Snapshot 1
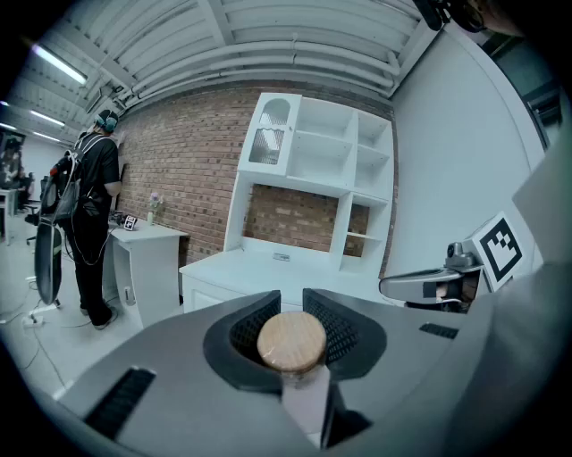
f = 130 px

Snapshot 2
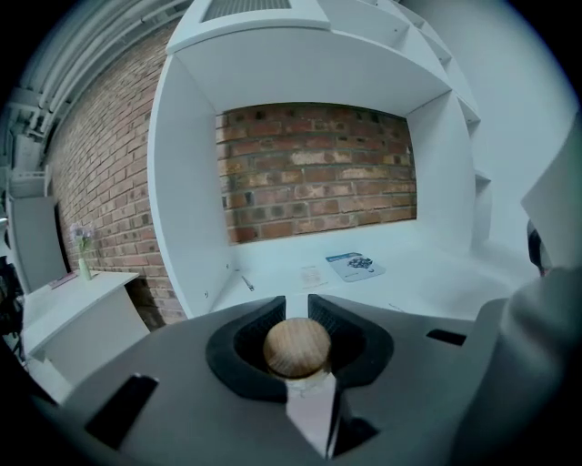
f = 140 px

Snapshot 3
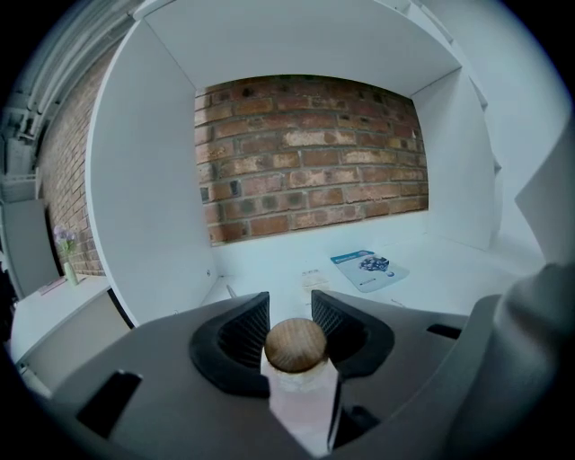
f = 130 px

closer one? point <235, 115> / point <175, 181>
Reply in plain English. It looks like point <175, 181> is nearer.
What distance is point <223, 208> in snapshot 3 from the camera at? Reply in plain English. Roughly 36.0 cm from the viewpoint.
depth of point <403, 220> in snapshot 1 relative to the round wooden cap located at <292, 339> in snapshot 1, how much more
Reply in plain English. Around 86.9 cm deeper.
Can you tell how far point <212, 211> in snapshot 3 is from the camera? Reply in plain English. 35.7 cm.
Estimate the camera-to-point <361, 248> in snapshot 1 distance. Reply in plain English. Maybe 101.6 cm.
